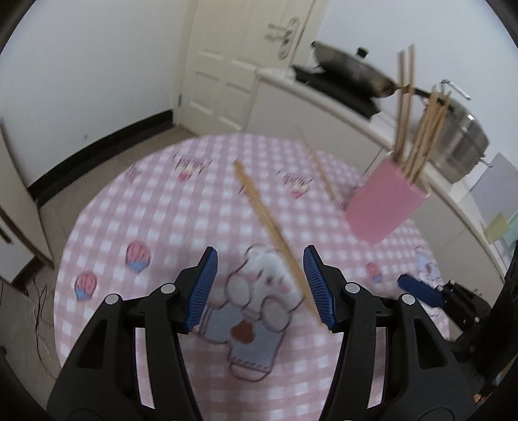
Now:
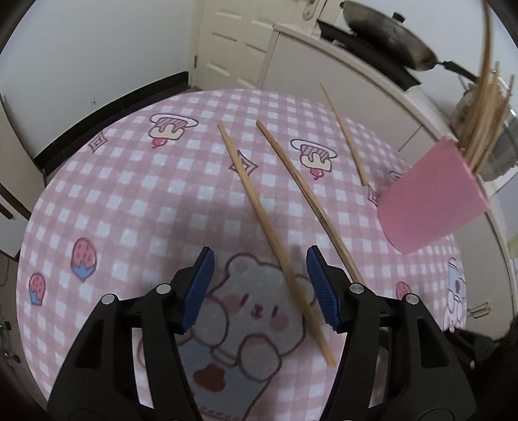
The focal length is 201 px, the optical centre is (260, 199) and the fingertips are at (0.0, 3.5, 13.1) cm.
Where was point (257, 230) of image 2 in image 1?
[262, 230]
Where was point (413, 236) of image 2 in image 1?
[375, 231]
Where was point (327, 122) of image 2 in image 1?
[303, 156]
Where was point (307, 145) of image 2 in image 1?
[289, 175]
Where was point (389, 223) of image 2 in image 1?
[355, 223]
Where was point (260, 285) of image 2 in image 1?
[269, 264]
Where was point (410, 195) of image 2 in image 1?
[365, 200]
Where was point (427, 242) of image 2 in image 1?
[385, 232]
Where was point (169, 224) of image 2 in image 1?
[203, 230]
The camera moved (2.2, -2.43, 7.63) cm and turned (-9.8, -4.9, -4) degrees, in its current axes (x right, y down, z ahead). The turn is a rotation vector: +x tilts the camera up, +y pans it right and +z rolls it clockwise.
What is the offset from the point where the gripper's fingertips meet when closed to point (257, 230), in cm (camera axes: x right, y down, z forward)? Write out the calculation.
Same point in image 1: (262, 230)
Lens distortion: small
Without the rotation = (262, 230) rotated by (9.8, 4.9, 4) degrees = (278, 196)
Disparity in y = 196 - 230 = -34 px
Pixels from centre = 196 - 199 = -3 px
Depth = (focal length · move down - pixels from centre · move ahead) / disparity = (201 · (-2.43) - (-3) · 7.63) / (-34) = (-488.43 - (-22.89)) / (-34) = -465.54 / (-34) = 13.7 cm
Right of the camera = (x - centre x) · depth / focal length = (257 - 260) · 13.7 / 201 = -0.2 cm
Down from the camera = (y - centre y) · depth / focal length = (230 - 199) · 13.7 / 201 = 2.1 cm
Offset = (right, down, depth) - fingertips = (-0.2, 2.1, 13.7) - (0.0, 3.5, 13.1) = (-0.2, -1.4, 0.6) cm
Between the fingers? maybe
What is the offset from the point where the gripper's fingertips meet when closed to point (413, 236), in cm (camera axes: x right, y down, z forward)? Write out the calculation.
Same point in image 1: (375, 231)
Lens distortion: too large to triangulate
Depth ≈ 14.5 cm
Right of the camera ≈ 14.4 cm
Down from the camera ≈ 3.5 cm
Offset = (right, down, depth) - fingertips = (14.4, 3.5, 14.5) - (0.0, 3.5, 13.1) = (14.4, 0.0, 1.4) cm
Between the fingers? no
